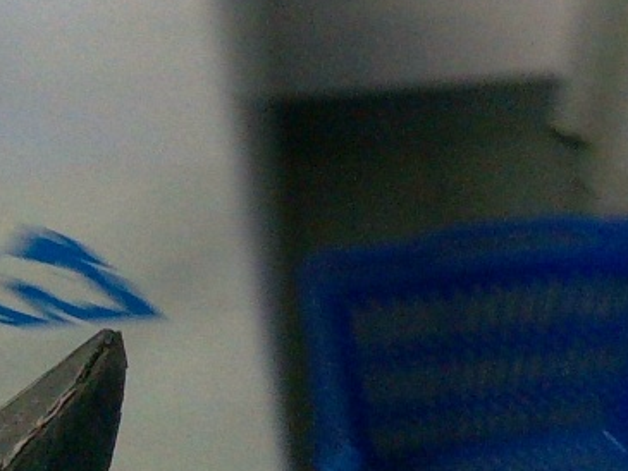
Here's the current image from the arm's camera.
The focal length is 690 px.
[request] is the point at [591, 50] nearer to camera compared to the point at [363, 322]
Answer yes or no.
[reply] No.
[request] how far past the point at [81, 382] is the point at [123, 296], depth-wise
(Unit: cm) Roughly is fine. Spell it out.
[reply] Twenty-two centimetres.
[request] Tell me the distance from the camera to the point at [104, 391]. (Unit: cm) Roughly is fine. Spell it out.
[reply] Nine centimetres.
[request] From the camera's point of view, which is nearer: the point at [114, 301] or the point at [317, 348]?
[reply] The point at [114, 301].
